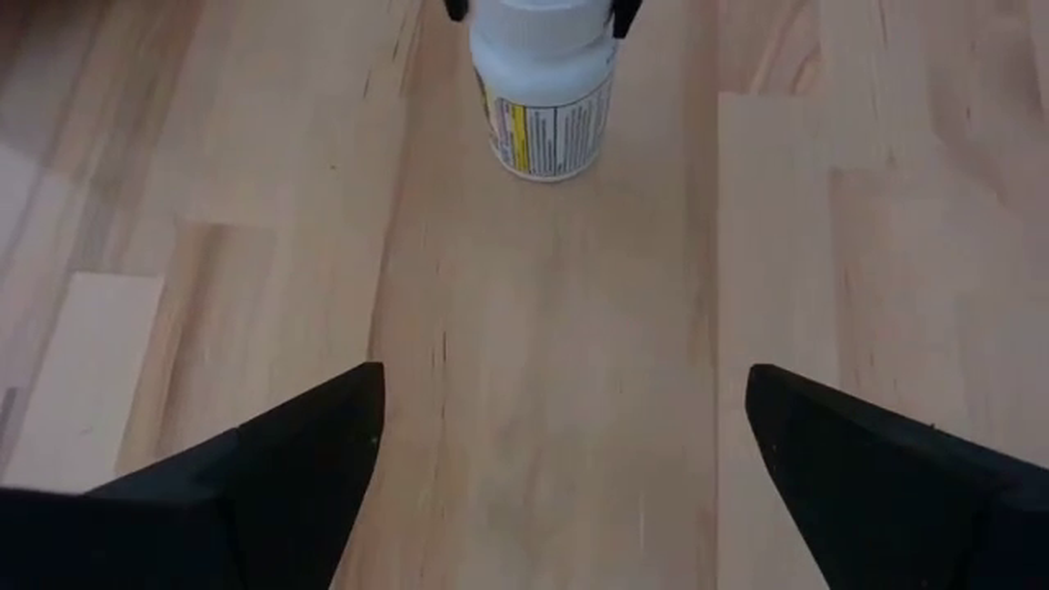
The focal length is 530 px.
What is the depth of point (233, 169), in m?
0.234
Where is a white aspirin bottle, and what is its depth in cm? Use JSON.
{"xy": [544, 46], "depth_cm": 15.3}
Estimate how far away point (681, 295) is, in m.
0.214
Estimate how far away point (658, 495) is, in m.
0.196
